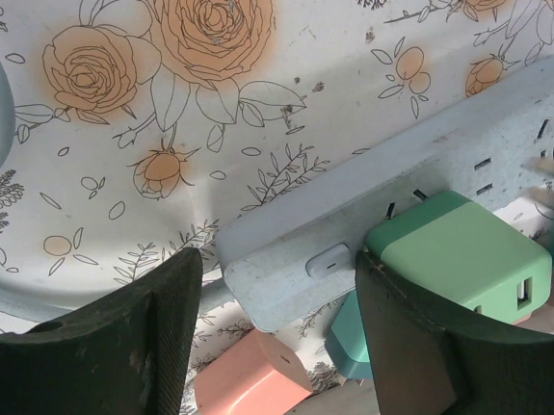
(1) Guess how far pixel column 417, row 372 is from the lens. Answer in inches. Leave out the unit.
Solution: 3.2
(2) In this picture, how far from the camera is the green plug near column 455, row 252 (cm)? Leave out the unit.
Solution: 12.2
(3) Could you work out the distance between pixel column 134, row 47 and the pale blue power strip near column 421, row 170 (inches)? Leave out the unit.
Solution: 4.2
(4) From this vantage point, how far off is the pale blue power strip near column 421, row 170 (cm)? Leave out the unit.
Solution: 14.0
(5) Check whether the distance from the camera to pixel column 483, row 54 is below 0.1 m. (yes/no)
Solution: no
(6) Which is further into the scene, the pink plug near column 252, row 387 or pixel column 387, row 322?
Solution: pink plug near column 252, row 387
